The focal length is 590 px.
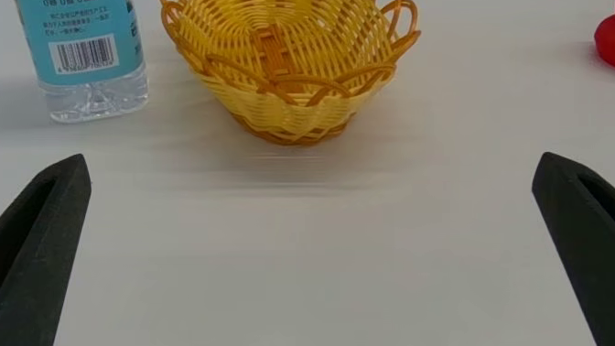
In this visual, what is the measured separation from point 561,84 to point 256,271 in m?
0.222

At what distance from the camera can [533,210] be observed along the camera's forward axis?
266 millimetres

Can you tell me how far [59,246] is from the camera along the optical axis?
99 mm

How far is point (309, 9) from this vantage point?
37.7 cm

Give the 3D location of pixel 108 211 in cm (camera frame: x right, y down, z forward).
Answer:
(-9.0, 1.8, 26.1)

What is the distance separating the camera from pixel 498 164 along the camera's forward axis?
0.955 feet

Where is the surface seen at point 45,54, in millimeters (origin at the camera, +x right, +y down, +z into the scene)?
(-129, -58, 286)

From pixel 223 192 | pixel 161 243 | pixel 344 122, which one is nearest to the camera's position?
pixel 161 243

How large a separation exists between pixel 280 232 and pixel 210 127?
89 millimetres

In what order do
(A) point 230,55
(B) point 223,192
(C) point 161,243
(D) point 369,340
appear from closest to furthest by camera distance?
1. (D) point 369,340
2. (C) point 161,243
3. (B) point 223,192
4. (A) point 230,55

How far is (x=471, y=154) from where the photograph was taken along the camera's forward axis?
29.8 cm

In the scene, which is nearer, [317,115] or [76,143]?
[317,115]

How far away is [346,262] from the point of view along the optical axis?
0.239m

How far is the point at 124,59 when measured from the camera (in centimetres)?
30.2

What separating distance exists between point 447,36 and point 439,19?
26mm

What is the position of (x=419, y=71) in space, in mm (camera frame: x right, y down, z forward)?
(66, -60, 361)

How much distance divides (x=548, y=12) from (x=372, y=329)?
31.4 centimetres

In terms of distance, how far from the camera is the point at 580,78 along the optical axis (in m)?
0.358

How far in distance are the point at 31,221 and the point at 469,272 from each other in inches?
7.07

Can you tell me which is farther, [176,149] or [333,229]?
[176,149]

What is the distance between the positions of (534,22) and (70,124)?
12.24 inches

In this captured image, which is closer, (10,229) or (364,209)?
(10,229)

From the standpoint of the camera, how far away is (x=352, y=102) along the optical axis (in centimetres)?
27.2
